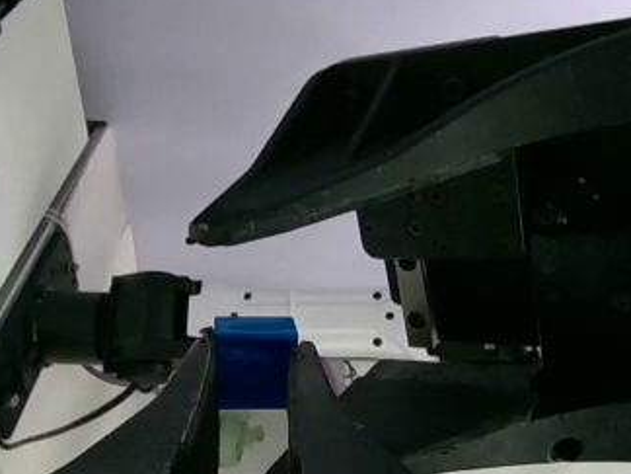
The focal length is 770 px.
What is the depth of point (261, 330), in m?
0.143
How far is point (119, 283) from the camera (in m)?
0.624
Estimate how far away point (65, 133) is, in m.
0.742
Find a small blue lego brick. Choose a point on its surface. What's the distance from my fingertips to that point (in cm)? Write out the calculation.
Where the fingertips would meet: at (257, 351), depth: about 14.9 cm
Small blue lego brick: at (258, 348), depth: about 14.2 cm
Ahead = object depth - fingertip depth = 14.2 - 14.9 = -0.7 cm
Right of the fingertips: about 0.0 cm
Down from the fingertips: about -0.1 cm
Total distance = sqrt(ahead^2 + right^2 + down^2) = sqrt((-0.7)^2 + 0.0^2 + (-0.1)^2) = 0.7 cm
